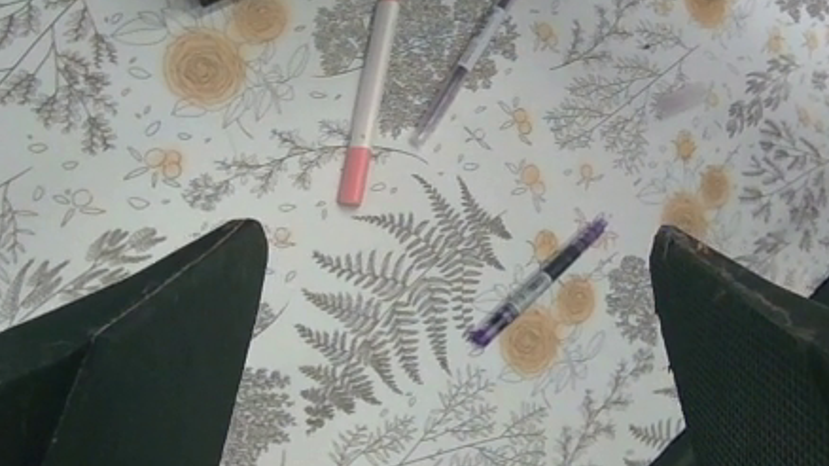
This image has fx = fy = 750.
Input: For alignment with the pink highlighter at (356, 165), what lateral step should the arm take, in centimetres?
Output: About 5.4 centimetres to the left, I think.
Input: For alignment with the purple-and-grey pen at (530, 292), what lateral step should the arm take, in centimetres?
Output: About 4.3 centimetres to the right, I think.
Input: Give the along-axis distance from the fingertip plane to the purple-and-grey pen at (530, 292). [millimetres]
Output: I'd say 131 millimetres.
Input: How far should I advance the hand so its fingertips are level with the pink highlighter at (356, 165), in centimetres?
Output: 16.4 centimetres along the approach axis.
